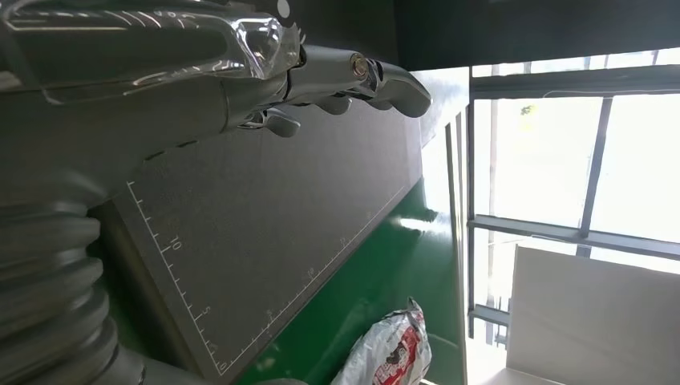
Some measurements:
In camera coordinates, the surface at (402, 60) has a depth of 399 millimetres.
